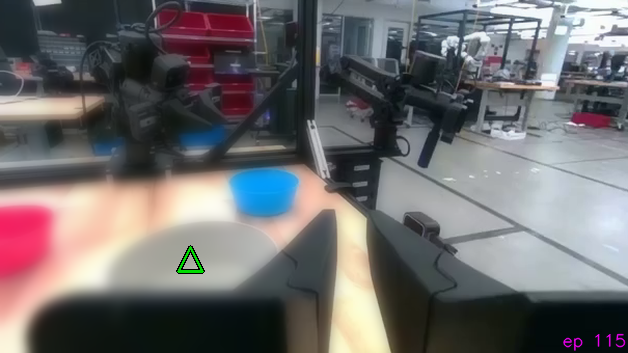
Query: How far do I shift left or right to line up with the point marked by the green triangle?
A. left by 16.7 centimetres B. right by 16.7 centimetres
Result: A
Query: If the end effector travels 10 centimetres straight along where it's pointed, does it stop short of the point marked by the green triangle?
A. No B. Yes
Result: B
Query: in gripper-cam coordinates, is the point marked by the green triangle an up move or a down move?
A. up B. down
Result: B
